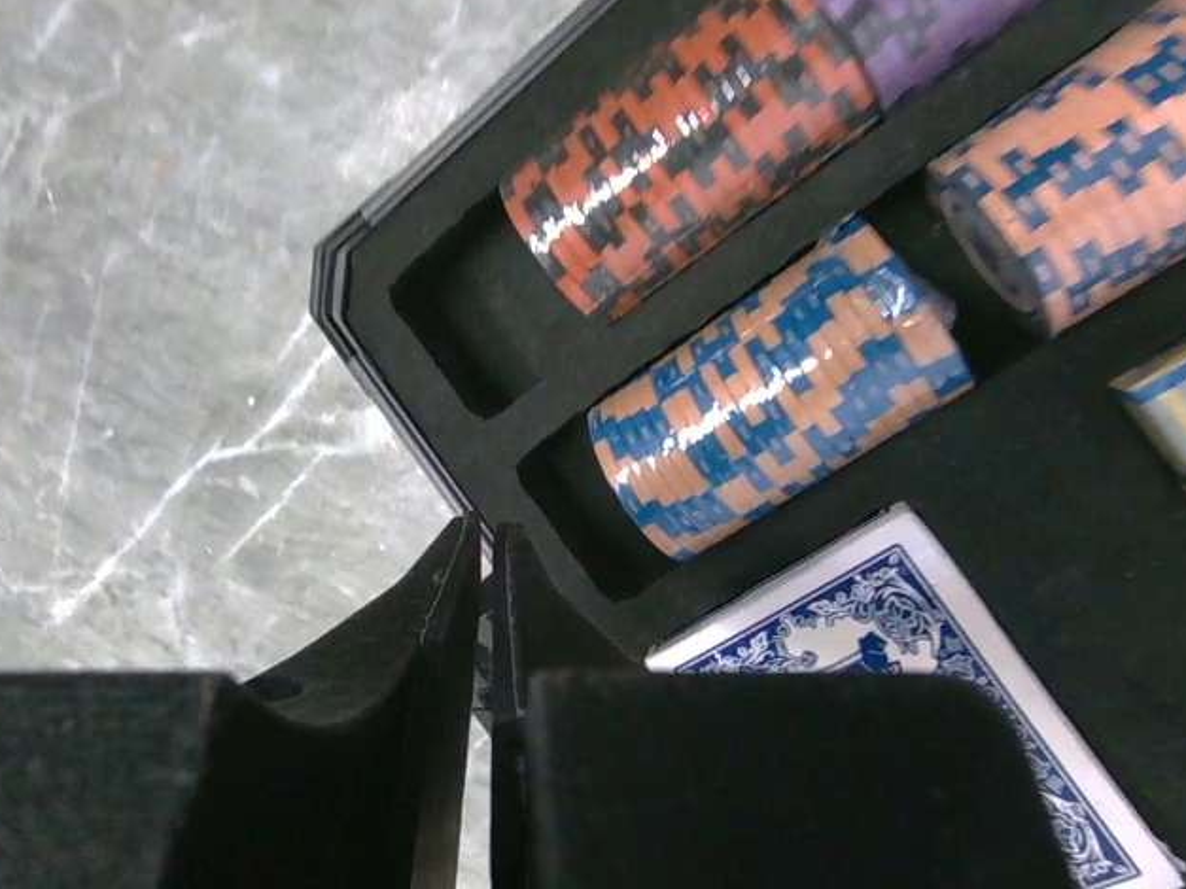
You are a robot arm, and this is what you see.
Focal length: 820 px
How far is the blue-and-tan chip roll located at [810, 373] from me, looking through this camera? Give it in m.
0.151
What's the span of the blue-and-tan chip roll located at [810, 373] along its longest direction? Give it in m.
0.068
how wide would u say the blue-and-tan chip roll located at [810, 373] is
Give it in m.
0.038
